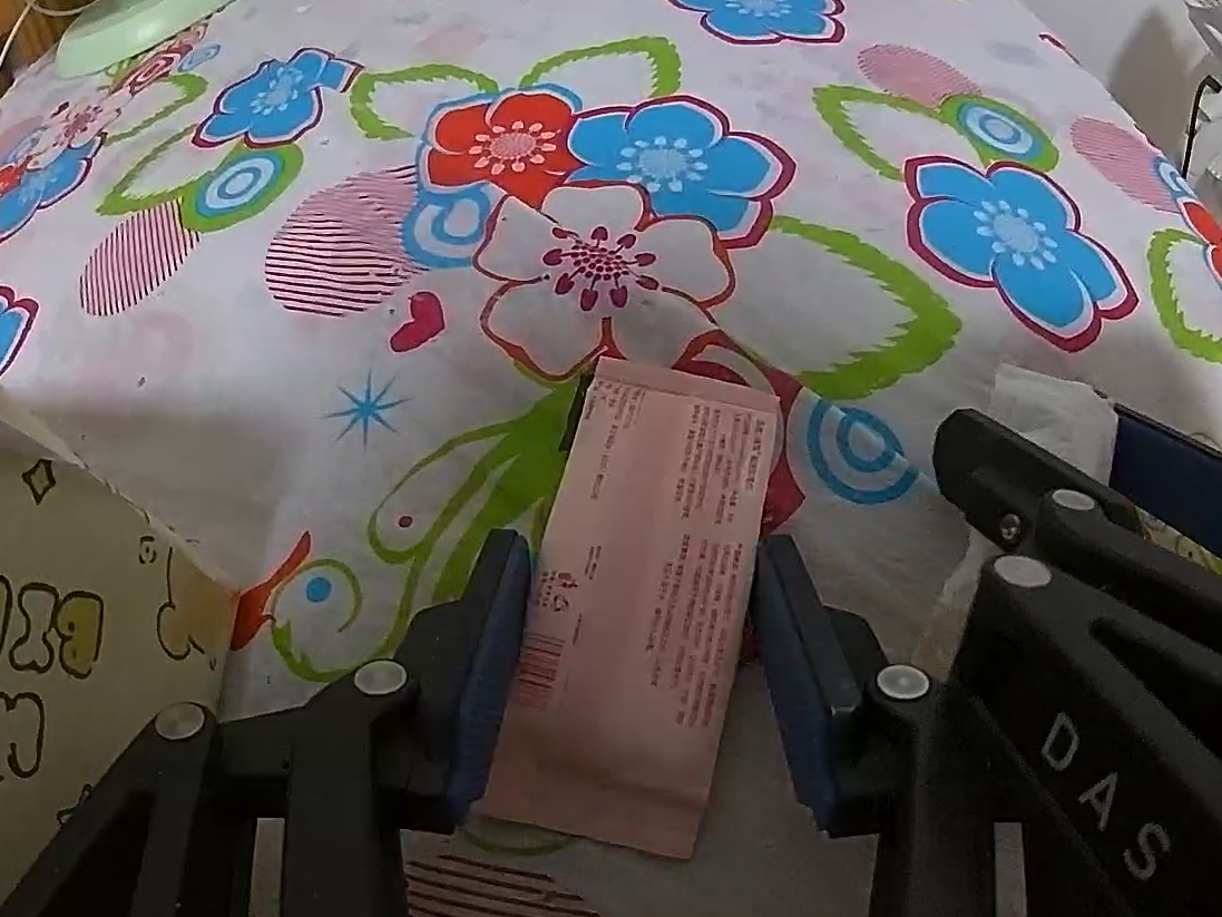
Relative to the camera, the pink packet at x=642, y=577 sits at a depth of 12 centimeters.
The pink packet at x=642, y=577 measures 4 centimeters across.
